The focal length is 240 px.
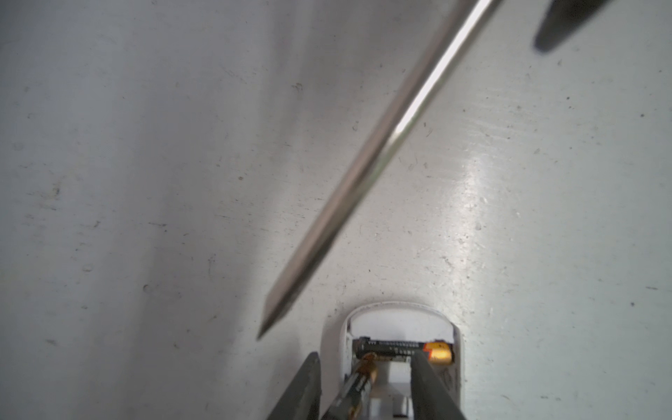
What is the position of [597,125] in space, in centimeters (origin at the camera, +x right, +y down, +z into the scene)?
(13.5, -5.6, 13.5)

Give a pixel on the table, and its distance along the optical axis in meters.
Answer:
(469, 203), 0.126 meters

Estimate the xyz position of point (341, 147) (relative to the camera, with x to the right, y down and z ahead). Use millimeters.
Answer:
(-10, -40, 126)

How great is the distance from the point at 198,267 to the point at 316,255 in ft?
0.192

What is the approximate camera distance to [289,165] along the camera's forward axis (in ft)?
0.407

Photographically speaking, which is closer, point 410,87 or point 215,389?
point 215,389

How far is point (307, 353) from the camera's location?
114 millimetres

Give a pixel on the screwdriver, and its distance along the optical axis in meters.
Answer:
[365,174], 0.125 meters

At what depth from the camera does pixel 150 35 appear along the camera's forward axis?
0.420ft

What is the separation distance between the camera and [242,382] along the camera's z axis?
11.2 cm

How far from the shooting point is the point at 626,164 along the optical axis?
0.133m

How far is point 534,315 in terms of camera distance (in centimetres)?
12.2

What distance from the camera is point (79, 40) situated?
12.6 cm

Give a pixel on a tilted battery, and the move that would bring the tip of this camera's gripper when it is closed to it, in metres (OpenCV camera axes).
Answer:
(358, 385), offset (0.000, 0.006, -0.003)

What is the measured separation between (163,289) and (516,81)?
21.5 centimetres

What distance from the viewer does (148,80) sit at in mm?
125

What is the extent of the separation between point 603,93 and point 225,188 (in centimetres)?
21.8

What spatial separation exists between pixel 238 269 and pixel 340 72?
0.113 m

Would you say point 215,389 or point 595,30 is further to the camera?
point 595,30
